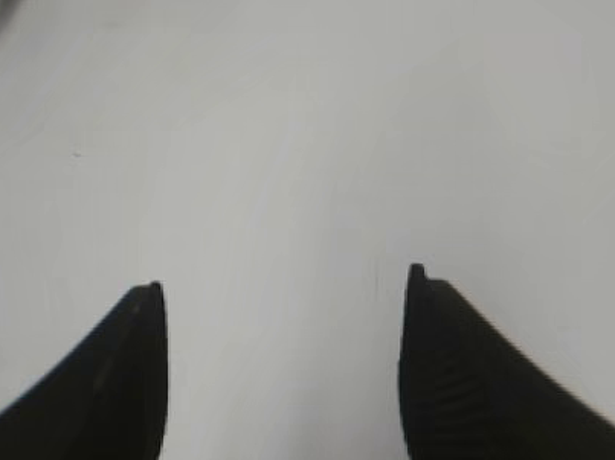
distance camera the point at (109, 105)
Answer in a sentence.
In camera coordinates, the point at (109, 105) has a depth of 423 mm.
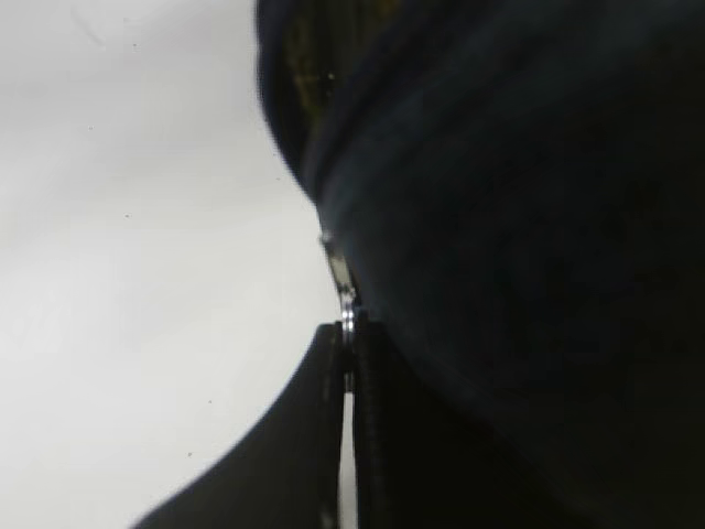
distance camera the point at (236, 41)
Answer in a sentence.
In camera coordinates, the point at (236, 41) has a depth of 255 mm.
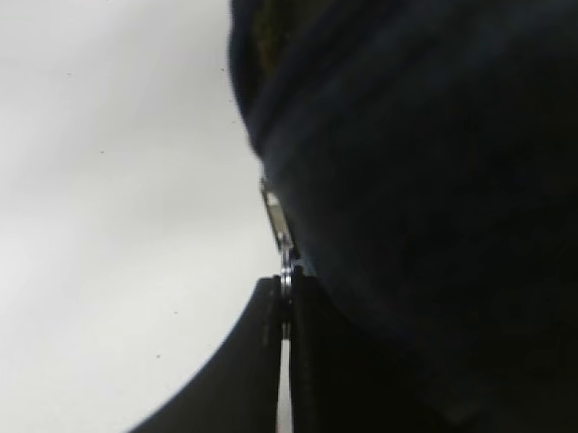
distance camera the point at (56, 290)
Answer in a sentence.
In camera coordinates, the point at (56, 290) has a depth of 190 mm.
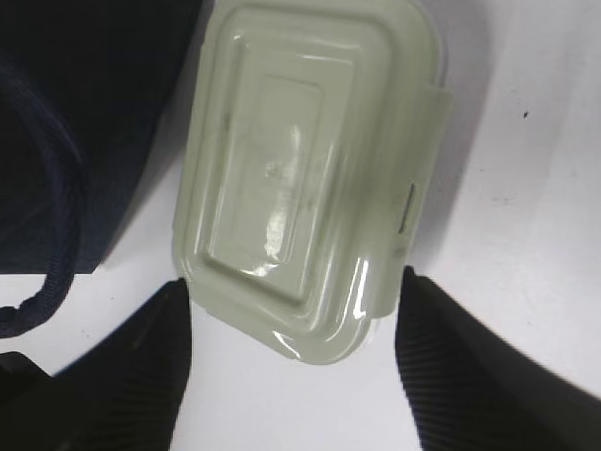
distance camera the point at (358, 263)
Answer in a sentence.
In camera coordinates, the point at (358, 263) has a depth of 175 mm.
